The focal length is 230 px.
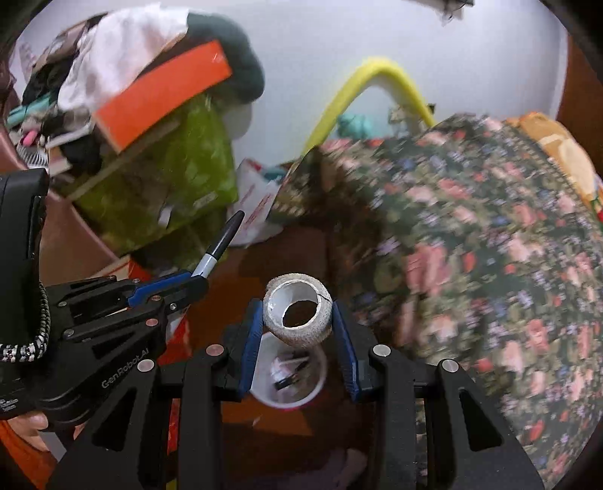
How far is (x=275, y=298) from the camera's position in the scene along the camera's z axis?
12.4 cm

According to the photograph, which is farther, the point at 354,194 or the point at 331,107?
the point at 331,107

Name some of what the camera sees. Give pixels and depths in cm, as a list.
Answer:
- floral cover [490, 245]: 24.1 cm
- white tape roll [298, 315]: 72.9 cm
- small white bin [315, 392]: 42.3 cm
- orange box [162, 91]: 28.1 cm

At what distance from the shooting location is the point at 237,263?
87.2cm

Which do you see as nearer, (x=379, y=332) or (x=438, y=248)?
(x=438, y=248)

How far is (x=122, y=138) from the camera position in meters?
0.266

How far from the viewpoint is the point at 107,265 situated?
54.0 centimetres

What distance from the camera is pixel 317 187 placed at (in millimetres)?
432

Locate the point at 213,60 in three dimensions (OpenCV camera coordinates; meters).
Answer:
(-0.155, -0.361, 0.315)

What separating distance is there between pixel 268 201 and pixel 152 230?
0.405 m

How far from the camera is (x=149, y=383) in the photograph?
53 mm

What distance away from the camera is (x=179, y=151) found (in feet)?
1.375

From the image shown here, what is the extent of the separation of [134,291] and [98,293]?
0.095 ft

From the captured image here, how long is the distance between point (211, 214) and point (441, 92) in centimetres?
128.9

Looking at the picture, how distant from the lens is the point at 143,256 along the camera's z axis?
2.517 ft

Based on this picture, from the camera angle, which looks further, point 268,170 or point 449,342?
point 268,170

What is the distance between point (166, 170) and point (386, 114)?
1002mm

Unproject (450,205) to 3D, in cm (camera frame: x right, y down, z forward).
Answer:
(21.2, -5.9, 26.0)
